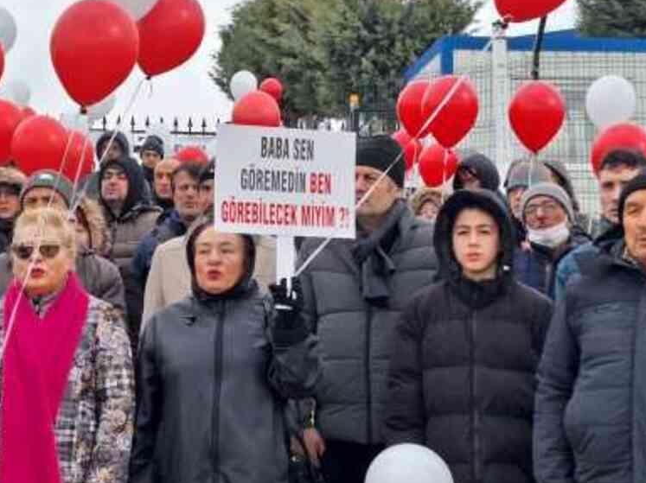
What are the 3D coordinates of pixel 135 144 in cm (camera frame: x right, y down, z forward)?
(-222, -114, 1377)

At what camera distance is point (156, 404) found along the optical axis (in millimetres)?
4176

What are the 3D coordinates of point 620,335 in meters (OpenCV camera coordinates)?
(0.93, 0.29, 3.69)

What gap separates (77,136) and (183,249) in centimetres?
123

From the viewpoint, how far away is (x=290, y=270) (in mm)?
4146

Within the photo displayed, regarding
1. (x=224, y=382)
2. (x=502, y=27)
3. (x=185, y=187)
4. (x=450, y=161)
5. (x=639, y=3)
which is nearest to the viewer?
(x=224, y=382)

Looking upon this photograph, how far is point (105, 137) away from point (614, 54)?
1225 cm

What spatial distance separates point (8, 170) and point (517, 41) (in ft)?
52.4

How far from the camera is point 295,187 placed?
13.7 feet

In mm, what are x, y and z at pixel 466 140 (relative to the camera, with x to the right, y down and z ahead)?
(2106, -1487, 17247)

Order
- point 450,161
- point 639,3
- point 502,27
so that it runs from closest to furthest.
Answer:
point 502,27 < point 450,161 < point 639,3

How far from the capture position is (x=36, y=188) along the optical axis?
5.23 m

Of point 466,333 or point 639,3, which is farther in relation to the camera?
point 639,3

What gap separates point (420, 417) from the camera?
4.19 metres

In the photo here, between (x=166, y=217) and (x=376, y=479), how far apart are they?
9.14 feet

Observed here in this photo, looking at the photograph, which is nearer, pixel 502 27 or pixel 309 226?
pixel 309 226

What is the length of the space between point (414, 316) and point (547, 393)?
0.60 metres

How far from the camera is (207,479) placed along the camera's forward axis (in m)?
4.01

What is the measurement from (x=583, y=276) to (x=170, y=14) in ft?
7.55

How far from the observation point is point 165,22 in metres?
5.18

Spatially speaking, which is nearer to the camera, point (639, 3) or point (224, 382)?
point (224, 382)

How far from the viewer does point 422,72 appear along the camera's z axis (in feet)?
66.0

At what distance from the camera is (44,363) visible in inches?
159
